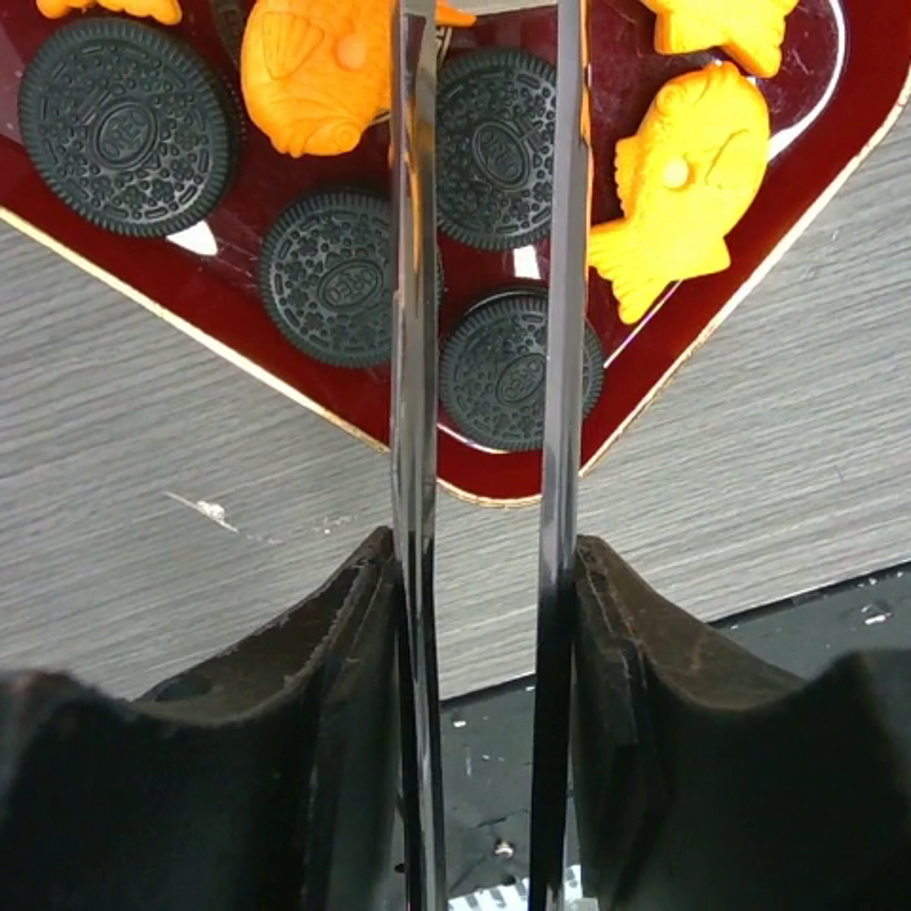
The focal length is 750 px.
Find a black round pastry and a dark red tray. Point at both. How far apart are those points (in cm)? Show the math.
Black round pastry: at (131, 128), depth ~ 16.6 cm
Dark red tray: at (839, 90), depth ~ 18.4 cm
Offset in the image plane ~ 16.8 cm
Depth offset = 18.4 - 16.6 = 1.8 cm
Total distance = sqrt(offset in the image plane**2 + depth offset**2) = sqrt(16.8**2 + 1.8**2) = 16.9 cm
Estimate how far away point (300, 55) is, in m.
0.158
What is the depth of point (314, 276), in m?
0.185
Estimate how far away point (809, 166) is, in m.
0.186
